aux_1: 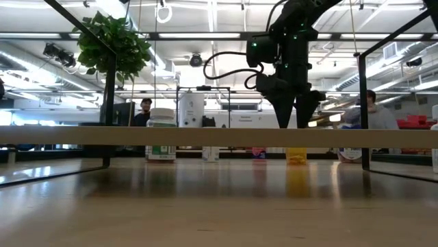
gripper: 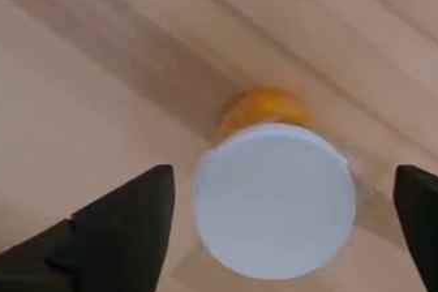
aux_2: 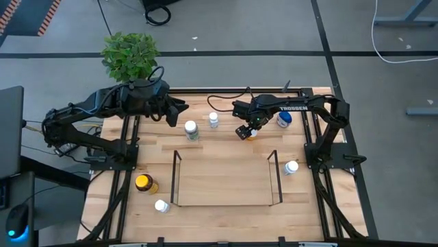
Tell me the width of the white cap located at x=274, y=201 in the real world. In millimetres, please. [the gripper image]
To grasp the white cap located at x=274, y=201, the gripper must open about 44 mm.
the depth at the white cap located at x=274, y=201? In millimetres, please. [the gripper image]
The white cap located at x=274, y=201 has a depth from the camera of 118 mm.
